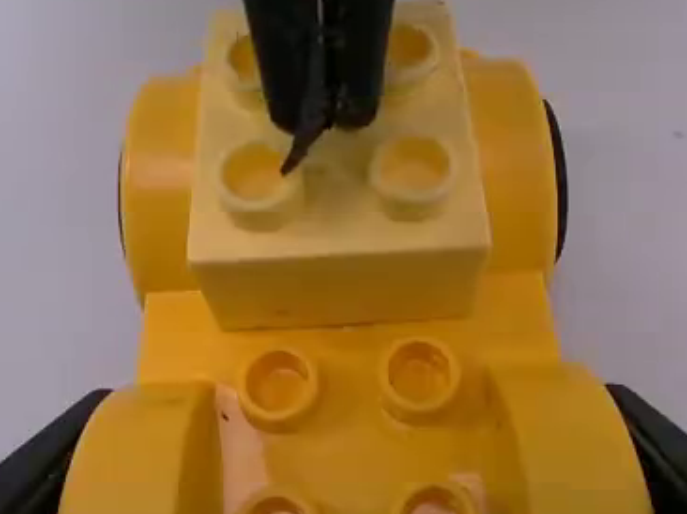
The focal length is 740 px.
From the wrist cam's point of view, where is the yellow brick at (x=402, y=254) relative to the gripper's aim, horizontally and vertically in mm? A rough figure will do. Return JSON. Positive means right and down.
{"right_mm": 4, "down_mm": -30}
